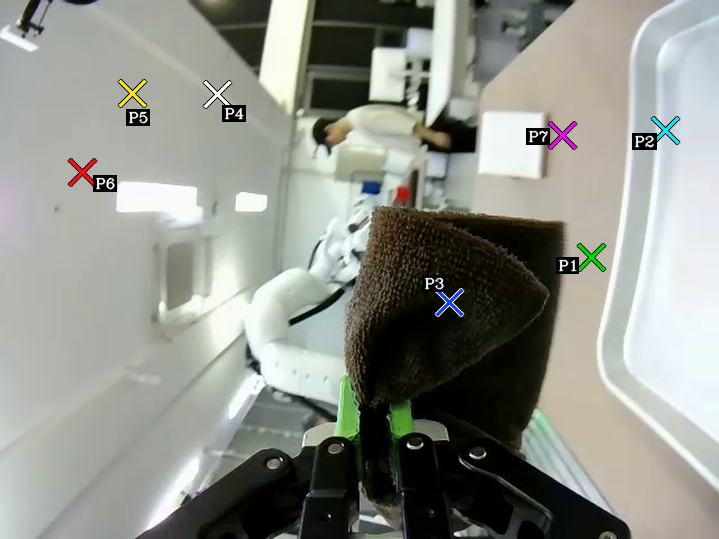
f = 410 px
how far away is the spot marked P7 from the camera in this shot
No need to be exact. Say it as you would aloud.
fifty-three centimetres
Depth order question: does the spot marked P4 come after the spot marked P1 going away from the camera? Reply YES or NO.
YES
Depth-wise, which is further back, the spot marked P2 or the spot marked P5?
the spot marked P5
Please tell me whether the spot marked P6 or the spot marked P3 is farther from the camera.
the spot marked P6
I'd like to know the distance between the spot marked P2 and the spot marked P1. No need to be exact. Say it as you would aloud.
nineteen centimetres
